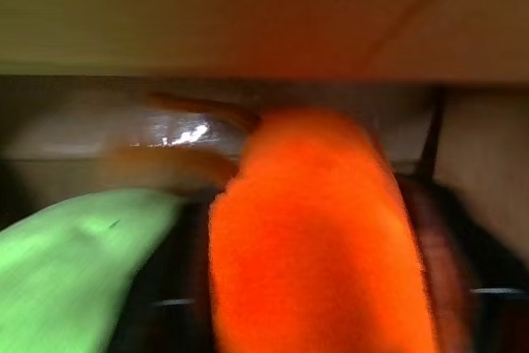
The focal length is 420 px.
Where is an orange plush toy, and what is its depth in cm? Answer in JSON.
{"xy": [320, 294], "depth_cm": 6.9}
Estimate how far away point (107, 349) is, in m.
0.062
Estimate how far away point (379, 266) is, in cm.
7.1
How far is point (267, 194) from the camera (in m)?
0.081
